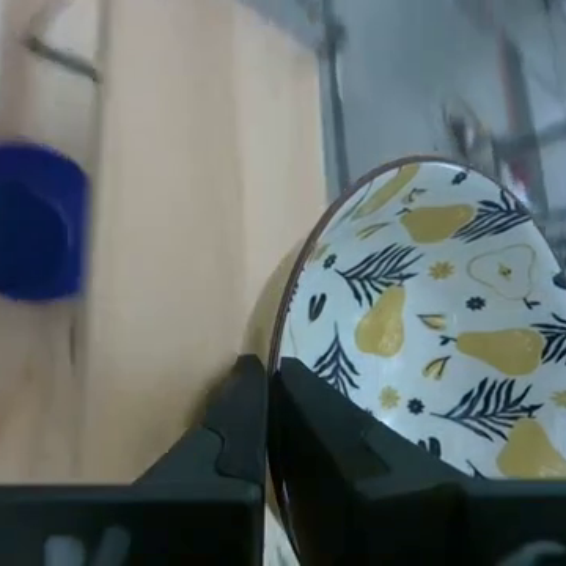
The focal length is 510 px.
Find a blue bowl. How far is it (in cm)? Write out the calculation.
Location: (14, 211)
Opposite edges: (9, 296), (19, 142)
Apparent span = √((19 − 9)² + (296 − 142)²) = 154 px
Physical span ≈ 10.9 cm
Depth = focal length × physical span / apparent span = 510 × 10.9 / 154 = 36.1 cm
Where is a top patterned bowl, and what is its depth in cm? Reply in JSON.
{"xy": [423, 315], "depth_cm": 16.6}
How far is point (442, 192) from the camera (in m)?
0.144
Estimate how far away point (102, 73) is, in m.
0.298
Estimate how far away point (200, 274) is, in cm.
30.2
